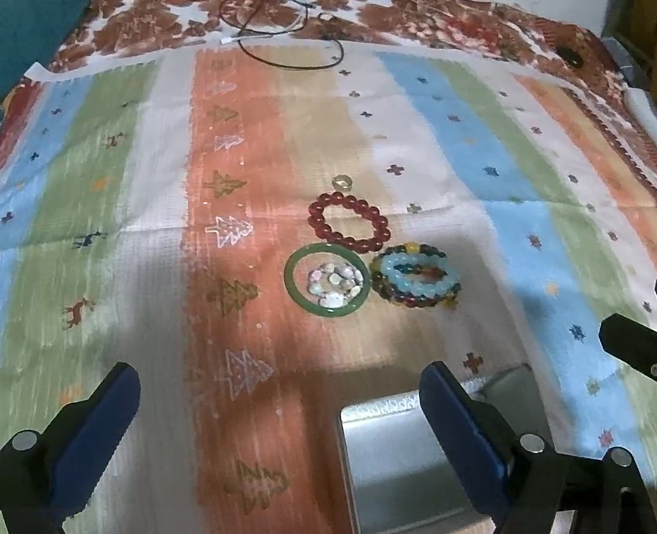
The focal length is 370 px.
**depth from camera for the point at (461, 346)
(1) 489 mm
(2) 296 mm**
(2) 296 mm

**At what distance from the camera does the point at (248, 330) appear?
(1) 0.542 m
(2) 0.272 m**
(2) 0.272 m

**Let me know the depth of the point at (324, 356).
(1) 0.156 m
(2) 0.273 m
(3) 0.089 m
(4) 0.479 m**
(2) 0.273 m

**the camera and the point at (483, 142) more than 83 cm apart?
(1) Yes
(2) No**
(2) No

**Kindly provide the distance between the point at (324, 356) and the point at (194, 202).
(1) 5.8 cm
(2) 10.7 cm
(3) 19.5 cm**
(3) 19.5 cm

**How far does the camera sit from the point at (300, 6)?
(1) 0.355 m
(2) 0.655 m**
(2) 0.655 m

